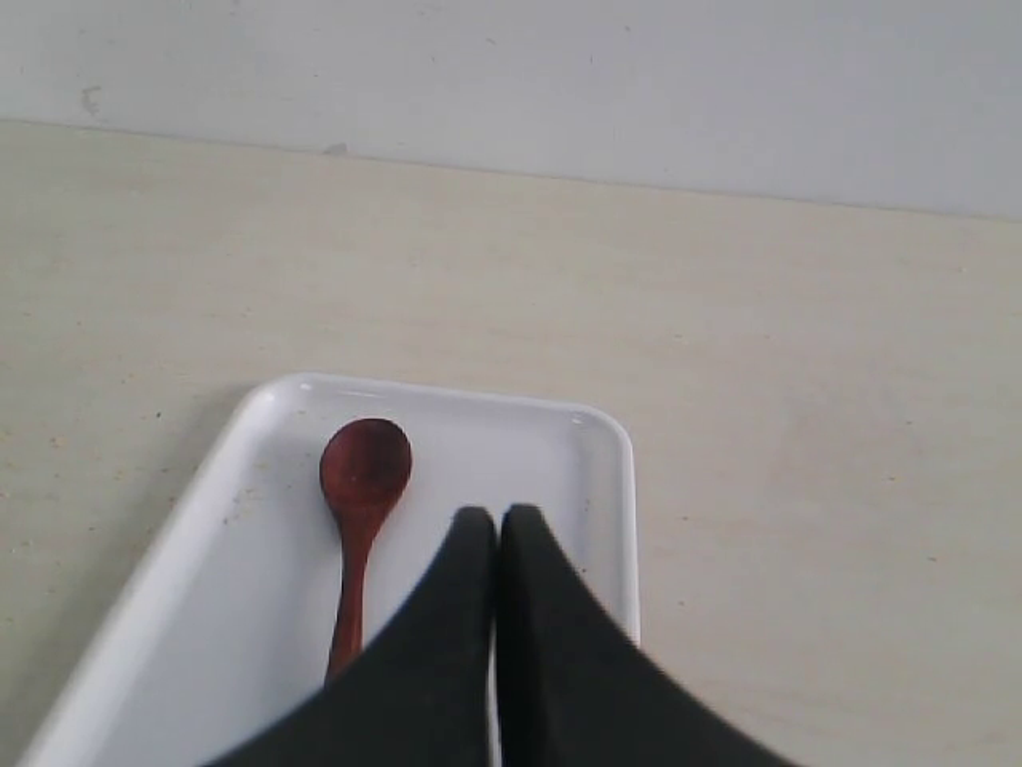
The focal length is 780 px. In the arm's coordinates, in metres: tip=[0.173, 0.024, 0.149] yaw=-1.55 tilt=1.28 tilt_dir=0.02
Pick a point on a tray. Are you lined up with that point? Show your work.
Tray: pixel (526, 462)
Going straight down, the gripper lands: below the picture
Offset right in the picture ≈ 0.014 m
Offset up in the picture ≈ 0.197 m
Picture right, in the arm's axes = (cos(yaw), sin(yaw)) = (cos(-1.55), sin(-1.55)) = (0.021, -1.000)
Picture up, in the arm's axes = (-sin(yaw), cos(yaw)) = (1.000, 0.021)
Move = offset right * picture right + offset up * picture up = 0.014 * (0.021, -1.000) + 0.197 * (1.000, 0.021) = (0.197, -0.010) m
Goal = tip + move = (0.173, 0.024) + (0.197, -0.010) = (0.370, 0.014) m
Length of the move = sqrt(0.197^2 + (-0.010)^2) = 0.197 m
Lined up (within 0.02 m)? 0.197 >= 0.02, so no
